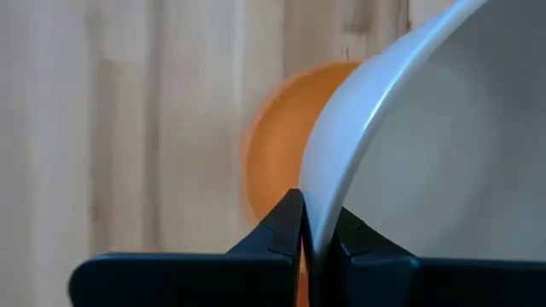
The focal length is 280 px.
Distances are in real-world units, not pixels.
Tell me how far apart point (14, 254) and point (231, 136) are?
0.697 ft

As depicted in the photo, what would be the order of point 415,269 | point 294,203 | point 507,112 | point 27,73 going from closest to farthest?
1. point 415,269
2. point 294,203
3. point 507,112
4. point 27,73

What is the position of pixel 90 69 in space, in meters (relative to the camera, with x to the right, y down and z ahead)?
(-0.162, -0.076, 0.239)

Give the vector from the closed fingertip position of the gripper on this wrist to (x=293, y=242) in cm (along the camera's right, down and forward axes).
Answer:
(-0.6, 0.1, -4.6)

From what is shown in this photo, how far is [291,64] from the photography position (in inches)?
10.63

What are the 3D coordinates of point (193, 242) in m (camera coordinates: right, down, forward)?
(-0.079, 0.082, 0.263)

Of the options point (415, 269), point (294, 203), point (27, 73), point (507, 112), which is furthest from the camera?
point (27, 73)

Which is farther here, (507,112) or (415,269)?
(507,112)

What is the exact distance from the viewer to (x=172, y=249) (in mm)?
260

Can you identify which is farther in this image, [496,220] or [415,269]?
[496,220]

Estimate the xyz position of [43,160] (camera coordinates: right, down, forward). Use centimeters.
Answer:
(-20.1, 0.3, 23.6)

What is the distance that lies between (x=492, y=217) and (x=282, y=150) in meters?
0.170

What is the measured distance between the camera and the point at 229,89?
261 millimetres

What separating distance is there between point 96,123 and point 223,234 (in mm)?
153

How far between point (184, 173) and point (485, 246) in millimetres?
228

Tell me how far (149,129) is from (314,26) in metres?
0.186

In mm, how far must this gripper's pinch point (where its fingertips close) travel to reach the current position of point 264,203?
164

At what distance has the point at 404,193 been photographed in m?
0.136

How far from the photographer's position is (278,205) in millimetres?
88

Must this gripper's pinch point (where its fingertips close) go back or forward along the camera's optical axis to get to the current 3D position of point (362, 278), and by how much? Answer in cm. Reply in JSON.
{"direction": "back", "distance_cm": 5.6}

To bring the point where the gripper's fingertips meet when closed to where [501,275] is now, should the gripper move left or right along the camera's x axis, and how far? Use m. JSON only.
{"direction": "right", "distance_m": 0.018}

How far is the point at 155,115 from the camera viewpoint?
25.1 cm

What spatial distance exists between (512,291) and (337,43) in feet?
0.908

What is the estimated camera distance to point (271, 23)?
0.264 meters

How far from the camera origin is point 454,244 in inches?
5.61

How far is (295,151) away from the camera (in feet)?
0.891

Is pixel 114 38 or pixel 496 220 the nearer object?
pixel 496 220
